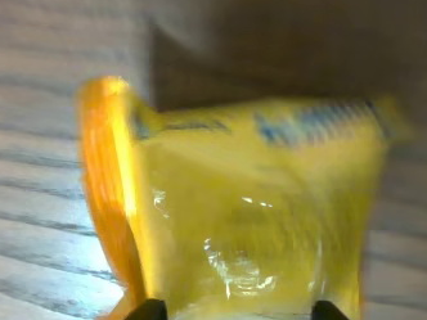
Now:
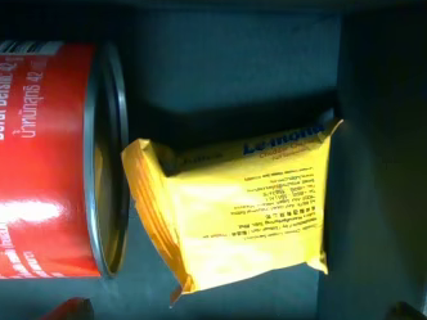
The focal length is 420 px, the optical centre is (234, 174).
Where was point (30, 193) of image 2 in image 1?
out of view
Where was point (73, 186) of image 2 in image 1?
out of view
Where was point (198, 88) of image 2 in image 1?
out of view
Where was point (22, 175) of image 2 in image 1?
out of view
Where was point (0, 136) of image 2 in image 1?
out of view
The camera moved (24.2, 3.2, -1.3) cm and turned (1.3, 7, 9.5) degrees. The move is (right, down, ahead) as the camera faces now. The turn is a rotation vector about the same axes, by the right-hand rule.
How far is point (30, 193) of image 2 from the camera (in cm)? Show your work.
Same point in image 1: out of view, so can't triangulate
Depth ≈ 9.1 cm
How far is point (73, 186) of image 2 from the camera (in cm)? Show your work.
Same point in image 1: out of view, so can't triangulate
Depth ≈ 9.1 cm
